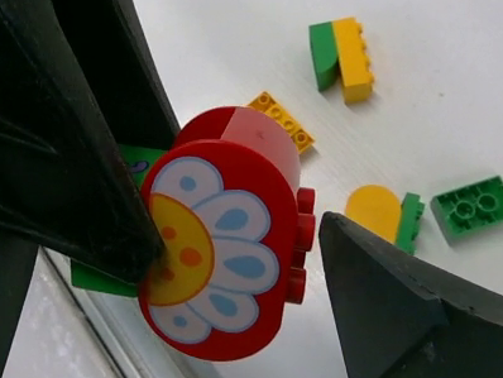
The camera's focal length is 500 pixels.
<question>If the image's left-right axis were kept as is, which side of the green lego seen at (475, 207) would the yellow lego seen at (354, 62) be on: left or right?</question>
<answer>left</answer>
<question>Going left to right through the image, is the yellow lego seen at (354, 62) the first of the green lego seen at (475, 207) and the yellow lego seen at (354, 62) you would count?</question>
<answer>yes</answer>
